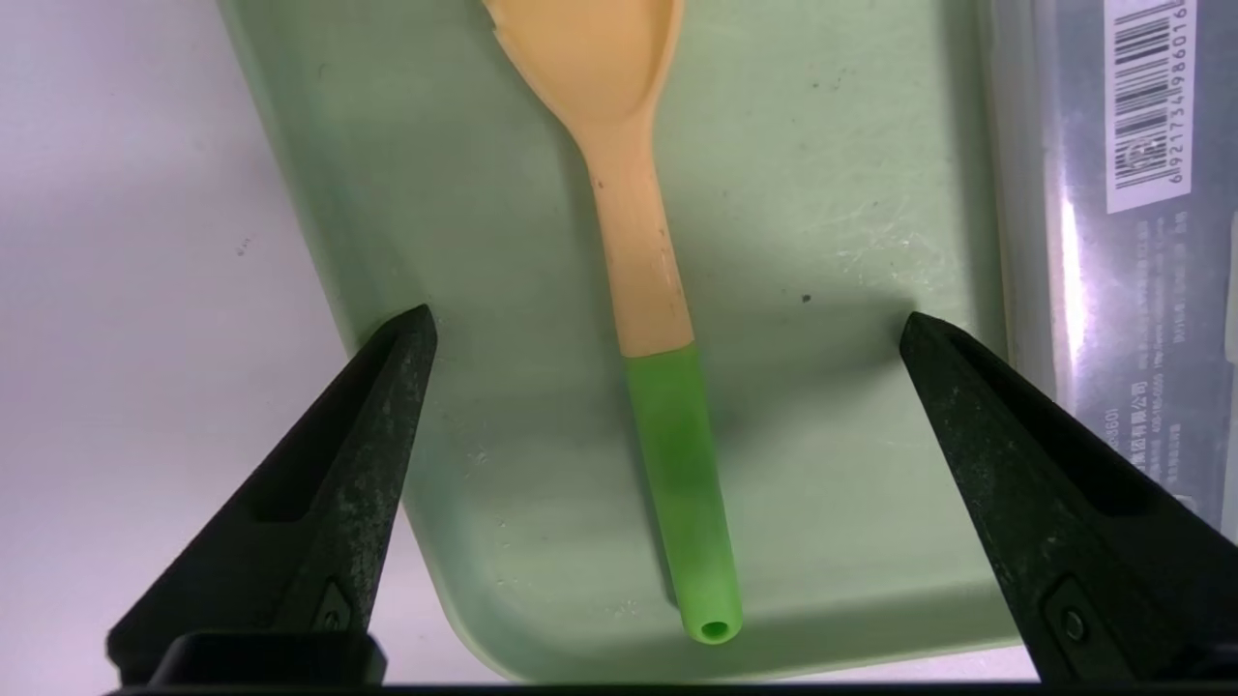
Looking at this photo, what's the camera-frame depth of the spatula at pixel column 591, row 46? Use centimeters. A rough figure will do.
~10 cm.

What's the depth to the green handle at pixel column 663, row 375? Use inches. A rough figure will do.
~5 in.

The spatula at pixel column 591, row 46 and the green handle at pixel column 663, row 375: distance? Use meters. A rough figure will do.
~0.06 m.

